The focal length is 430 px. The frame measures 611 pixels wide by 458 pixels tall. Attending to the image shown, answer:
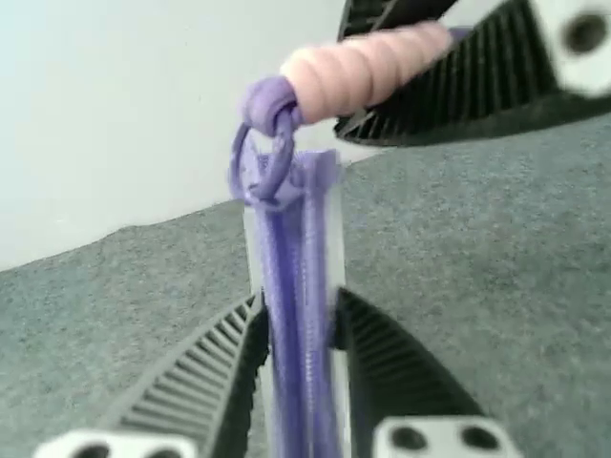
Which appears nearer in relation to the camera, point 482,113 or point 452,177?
point 482,113

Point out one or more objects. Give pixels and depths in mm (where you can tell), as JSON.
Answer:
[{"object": "purple ring", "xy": [263, 162]}, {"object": "purple pouch", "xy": [291, 248], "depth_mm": 119}]

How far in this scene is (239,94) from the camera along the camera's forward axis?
0.462 meters

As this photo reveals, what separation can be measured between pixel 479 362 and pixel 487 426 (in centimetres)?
25.7

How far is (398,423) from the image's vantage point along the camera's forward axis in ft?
0.243

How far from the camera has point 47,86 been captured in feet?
1.329

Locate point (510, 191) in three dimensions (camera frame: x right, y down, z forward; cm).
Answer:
(21.5, -3.9, 45.0)

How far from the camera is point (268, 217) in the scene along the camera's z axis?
0.112 metres

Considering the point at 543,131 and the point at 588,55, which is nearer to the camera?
the point at 588,55

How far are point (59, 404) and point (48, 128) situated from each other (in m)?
0.259

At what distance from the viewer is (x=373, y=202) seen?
0.475 metres

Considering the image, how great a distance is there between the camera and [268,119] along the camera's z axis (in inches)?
3.59

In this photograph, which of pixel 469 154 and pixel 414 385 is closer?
pixel 414 385

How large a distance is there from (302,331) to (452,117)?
7.0cm

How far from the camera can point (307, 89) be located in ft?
0.300

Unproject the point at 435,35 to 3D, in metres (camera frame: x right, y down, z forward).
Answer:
(0.031, -0.045, 0.101)

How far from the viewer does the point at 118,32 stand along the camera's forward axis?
0.400 m

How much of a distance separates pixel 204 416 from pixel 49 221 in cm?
47.4
